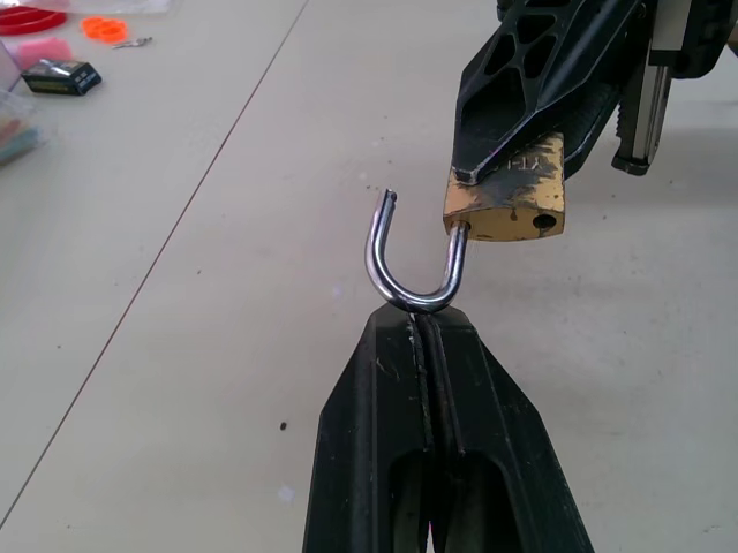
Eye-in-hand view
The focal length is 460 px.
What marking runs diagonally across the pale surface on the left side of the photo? A thin, dark reddish line runs diagonally across the surface.
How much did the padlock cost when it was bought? The photo can't tell us what the padlock cost.
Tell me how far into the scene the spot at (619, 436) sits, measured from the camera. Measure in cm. 17.7 cm
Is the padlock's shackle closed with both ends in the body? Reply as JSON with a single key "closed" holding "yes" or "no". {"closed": "no"}
